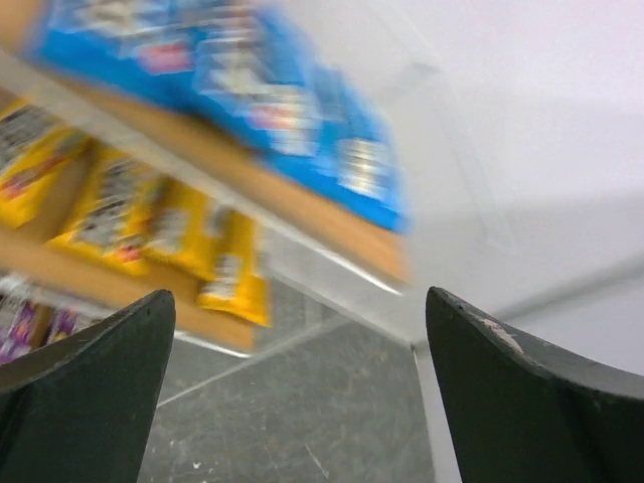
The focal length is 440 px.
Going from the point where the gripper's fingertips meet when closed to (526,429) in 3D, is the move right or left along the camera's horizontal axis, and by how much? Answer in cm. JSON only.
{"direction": "right", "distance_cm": 4.7}

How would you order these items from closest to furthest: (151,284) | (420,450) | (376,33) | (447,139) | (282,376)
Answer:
(151,284)
(376,33)
(447,139)
(282,376)
(420,450)

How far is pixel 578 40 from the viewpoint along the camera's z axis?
533 millimetres

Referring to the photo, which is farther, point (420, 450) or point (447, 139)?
point (420, 450)

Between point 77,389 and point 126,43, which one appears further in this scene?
point 126,43

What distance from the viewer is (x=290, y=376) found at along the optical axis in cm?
75.0

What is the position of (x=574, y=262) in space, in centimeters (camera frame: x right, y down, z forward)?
(48.7, 4.0, 85.8)

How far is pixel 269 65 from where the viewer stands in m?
0.241

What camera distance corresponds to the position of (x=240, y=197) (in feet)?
0.698

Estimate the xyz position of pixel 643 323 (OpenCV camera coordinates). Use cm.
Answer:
(62.6, 16.0, 86.7)

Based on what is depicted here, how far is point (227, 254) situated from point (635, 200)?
2.316ft

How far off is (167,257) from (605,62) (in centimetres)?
57.4

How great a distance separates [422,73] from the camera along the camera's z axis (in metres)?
0.560

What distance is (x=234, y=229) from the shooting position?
15.43 inches

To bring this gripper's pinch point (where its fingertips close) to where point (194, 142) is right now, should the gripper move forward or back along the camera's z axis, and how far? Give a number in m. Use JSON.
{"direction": "forward", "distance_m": 0.051}

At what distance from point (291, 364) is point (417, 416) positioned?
407mm

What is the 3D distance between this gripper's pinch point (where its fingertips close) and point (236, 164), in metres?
0.094

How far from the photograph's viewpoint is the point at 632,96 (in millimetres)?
591

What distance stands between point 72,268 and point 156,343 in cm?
19.6

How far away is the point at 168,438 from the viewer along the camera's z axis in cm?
54.0

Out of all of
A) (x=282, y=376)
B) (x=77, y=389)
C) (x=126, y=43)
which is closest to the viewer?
(x=77, y=389)

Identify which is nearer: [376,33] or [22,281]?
[22,281]

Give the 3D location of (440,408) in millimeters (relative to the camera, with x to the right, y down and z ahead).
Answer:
(283, 400, 1052)

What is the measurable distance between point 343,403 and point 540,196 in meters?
0.507

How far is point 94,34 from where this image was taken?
0.171 metres

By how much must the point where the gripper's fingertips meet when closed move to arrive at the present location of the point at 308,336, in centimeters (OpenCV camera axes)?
(-1.8, 16.2, 68.0)
